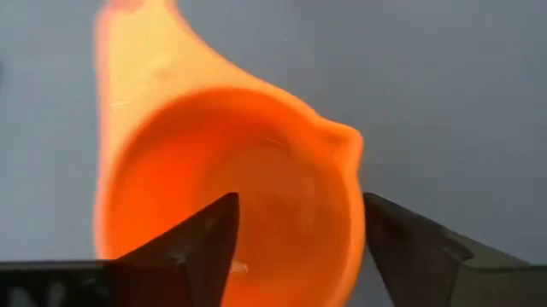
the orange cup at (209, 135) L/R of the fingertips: left
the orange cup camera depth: 11.3 cm
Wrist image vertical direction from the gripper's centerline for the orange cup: up
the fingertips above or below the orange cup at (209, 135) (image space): below
